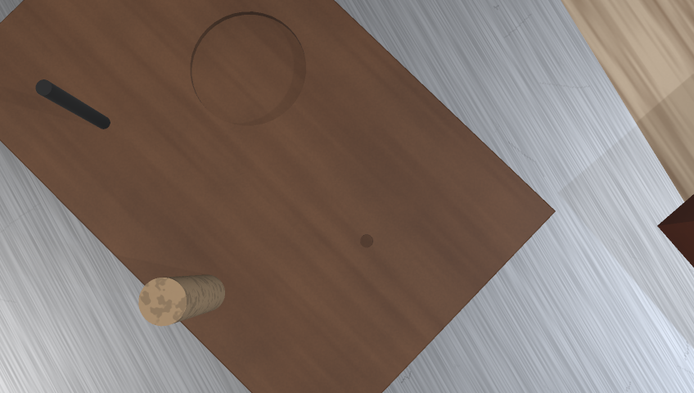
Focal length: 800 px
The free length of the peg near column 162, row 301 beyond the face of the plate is 0.067 m.
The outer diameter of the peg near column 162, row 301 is 0.013 m.
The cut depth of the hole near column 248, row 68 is 0.004 m.
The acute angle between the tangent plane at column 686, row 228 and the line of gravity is 0°.
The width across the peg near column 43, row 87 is 0.005 m.
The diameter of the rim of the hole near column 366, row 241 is 0.005 m.
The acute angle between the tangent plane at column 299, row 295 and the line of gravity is 90°.
